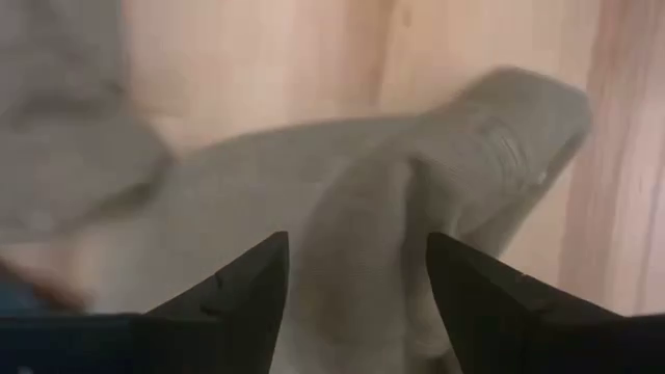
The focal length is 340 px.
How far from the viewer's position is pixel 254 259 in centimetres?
8.3

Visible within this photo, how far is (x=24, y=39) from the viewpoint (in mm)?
148

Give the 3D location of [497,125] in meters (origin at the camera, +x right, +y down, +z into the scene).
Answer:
(0.069, -0.026, 0.139)

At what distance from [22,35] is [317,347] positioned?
193mm

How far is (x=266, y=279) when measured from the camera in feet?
0.257

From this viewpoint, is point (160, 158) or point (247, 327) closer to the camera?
point (247, 327)

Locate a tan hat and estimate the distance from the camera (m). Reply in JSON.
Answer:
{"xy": [416, 208], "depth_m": 0.134}

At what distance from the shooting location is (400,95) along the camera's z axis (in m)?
0.166

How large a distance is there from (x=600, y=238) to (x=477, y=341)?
0.496ft

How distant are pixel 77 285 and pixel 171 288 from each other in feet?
0.146

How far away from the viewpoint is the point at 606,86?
0.576 feet

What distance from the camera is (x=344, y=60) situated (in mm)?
163

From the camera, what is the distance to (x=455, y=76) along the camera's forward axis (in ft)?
0.551

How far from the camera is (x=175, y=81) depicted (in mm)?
156

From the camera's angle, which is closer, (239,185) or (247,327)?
(247,327)

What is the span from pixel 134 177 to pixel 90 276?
52 millimetres

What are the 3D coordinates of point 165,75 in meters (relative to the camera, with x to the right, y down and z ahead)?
(-0.077, -0.053, 0.156)
